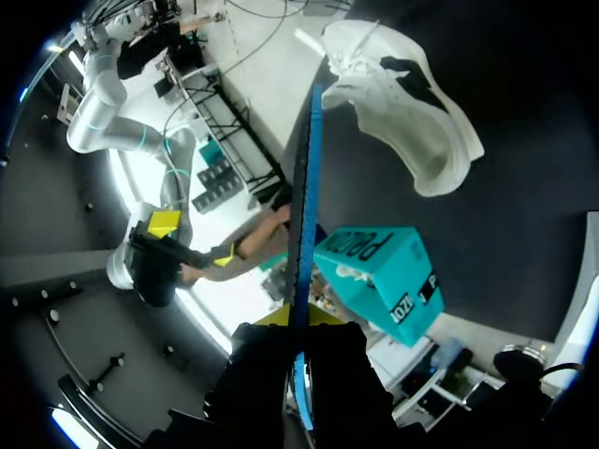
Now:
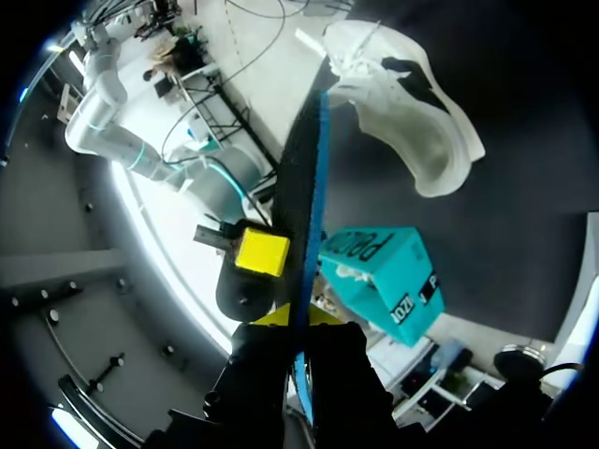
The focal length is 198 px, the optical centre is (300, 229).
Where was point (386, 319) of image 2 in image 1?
[385, 319]
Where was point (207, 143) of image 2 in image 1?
[207, 143]
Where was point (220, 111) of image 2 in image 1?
[220, 111]
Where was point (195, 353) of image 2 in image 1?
[195, 352]
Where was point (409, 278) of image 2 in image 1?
[408, 277]
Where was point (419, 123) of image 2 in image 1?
[418, 123]
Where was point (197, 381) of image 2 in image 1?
[197, 381]
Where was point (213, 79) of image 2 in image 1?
[213, 79]
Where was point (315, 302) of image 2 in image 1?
[315, 302]
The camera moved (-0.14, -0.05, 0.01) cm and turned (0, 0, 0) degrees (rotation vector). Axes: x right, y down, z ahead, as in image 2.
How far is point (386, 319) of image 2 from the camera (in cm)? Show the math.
Same point in image 1: (385, 319)
Lens distortion: too large to triangulate
Depth by eye ≈ 55.2 cm
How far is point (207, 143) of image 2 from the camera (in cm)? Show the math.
Same point in image 1: (207, 143)
Lens distortion: too large to triangulate
Depth by eye ≈ 261.1 cm
